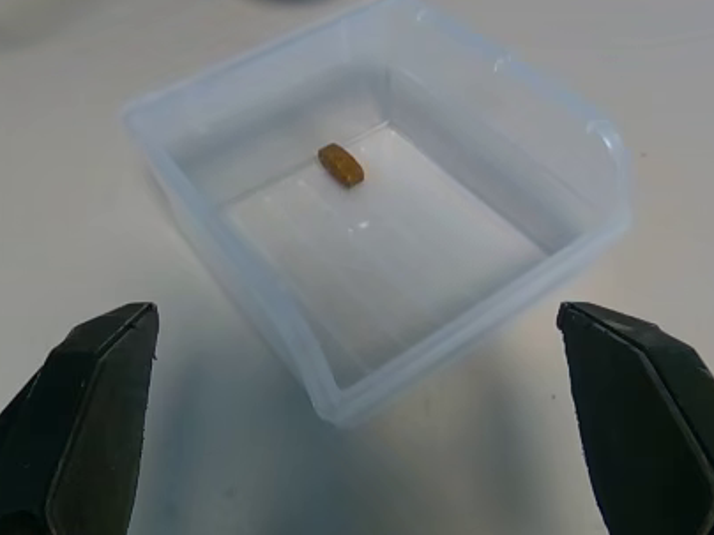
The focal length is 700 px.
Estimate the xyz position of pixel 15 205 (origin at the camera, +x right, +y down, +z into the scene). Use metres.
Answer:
(-0.113, -0.021, 0.223)

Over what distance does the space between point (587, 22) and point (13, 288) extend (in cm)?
23.4

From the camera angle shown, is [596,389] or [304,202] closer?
[596,389]

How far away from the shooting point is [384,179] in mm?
236

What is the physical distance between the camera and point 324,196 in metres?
0.229

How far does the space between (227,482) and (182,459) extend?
1.3 centimetres

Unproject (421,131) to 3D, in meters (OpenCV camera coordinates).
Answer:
(0.022, -0.047, 0.247)

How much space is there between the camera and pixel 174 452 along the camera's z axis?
0.580ft

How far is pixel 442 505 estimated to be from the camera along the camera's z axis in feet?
0.549

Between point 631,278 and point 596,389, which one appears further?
point 631,278

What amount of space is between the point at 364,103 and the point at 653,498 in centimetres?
18.6

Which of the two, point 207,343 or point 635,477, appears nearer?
point 635,477

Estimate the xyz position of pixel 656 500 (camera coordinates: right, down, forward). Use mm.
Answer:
(39, 31, 94)

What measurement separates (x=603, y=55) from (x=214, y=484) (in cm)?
21.0

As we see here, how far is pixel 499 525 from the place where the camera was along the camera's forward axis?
164 mm

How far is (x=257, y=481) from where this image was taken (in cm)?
17.2

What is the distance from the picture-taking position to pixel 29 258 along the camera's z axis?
20.9 centimetres

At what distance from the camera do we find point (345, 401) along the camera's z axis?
0.559ft

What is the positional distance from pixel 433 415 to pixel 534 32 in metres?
0.168

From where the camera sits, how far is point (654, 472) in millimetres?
95

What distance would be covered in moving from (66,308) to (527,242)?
13.8 cm
